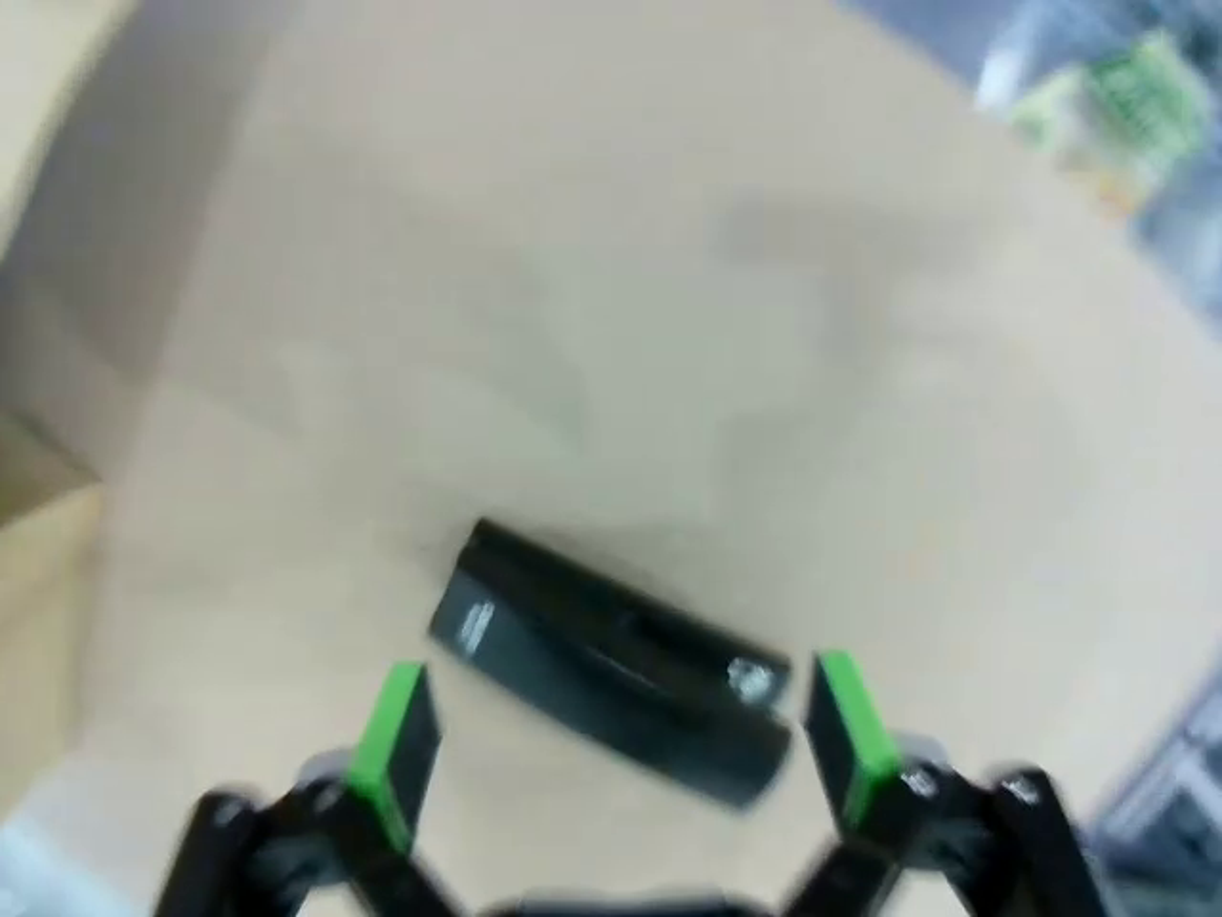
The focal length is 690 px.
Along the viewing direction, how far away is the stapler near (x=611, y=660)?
Approx. 7.2 in.
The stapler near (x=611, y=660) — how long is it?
Approx. 4.3 in.
